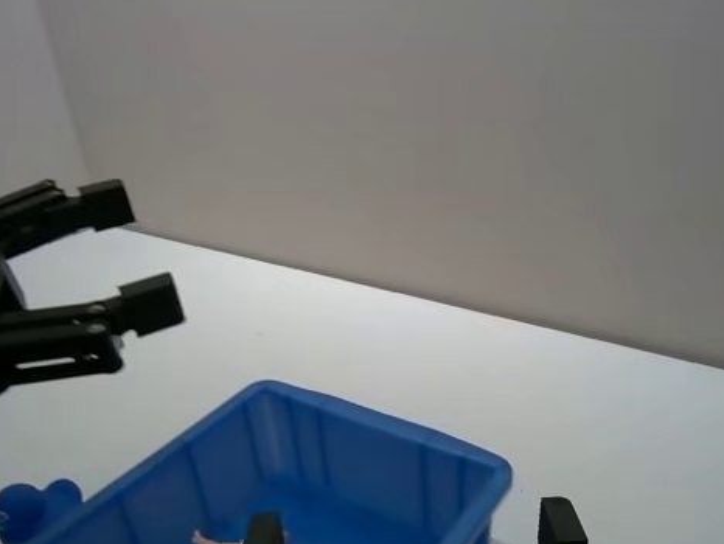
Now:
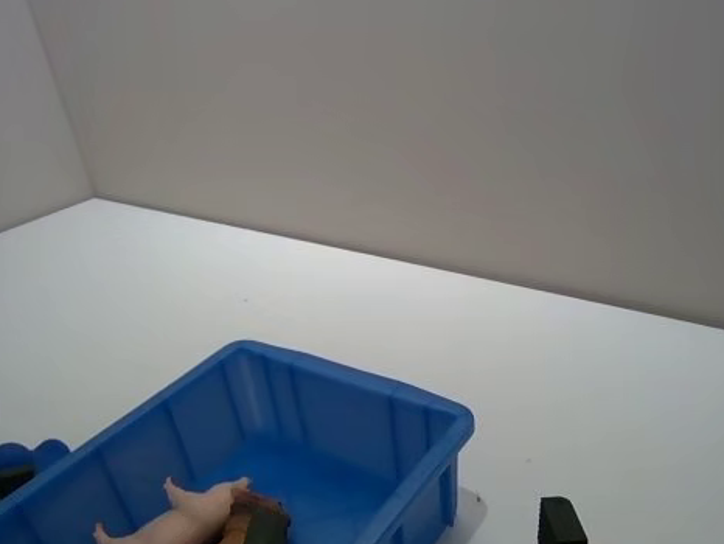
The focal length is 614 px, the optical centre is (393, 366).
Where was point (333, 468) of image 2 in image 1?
[358, 517]
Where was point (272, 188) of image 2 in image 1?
[291, 223]
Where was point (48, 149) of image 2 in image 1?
[67, 179]
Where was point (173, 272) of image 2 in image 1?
[189, 305]
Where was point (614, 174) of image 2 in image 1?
[645, 218]
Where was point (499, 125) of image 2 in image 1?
[527, 166]
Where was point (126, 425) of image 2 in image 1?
[146, 469]
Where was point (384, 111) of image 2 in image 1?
[409, 149]
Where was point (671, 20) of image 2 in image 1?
[708, 67]
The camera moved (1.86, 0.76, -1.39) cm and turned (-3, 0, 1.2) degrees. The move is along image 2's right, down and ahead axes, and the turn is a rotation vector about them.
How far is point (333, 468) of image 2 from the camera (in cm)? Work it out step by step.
Same point in image 1: (358, 517)
Lens distortion: small
With the camera's turn undone = (358, 517) rotated by (3, 0, -1.2) degrees = (361, 484)
Parallax in x = 361 - 333 = 28 px
Pixels from centre = 361 - 393 = -32 px
Depth = (focal length * move right - pixels from centre * move ahead) / parallax = (614 * 1.86 - (-32) * (-1.39)) / 28 = (1142.04 - 44.48) / 28 = 1097.56 / 28 = 39.2 cm
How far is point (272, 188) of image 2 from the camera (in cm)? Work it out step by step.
Same point in image 1: (291, 223)
Lens distortion: small
With the camera's turn undone = (291, 223) rotated by (3, 0, -1.2) degrees = (286, 191)
Parallax in x = 286 - 272 = 14 px
Pixels from centre = 286 - 393 = -107 px
Depth = (focal length * move right - pixels from centre * move ahead) / parallax = (614 * 1.86 - (-107) * (-1.39)) / 14 = (1142.04 - 148.73) / 14 = 993.31 / 14 = 71.0 cm
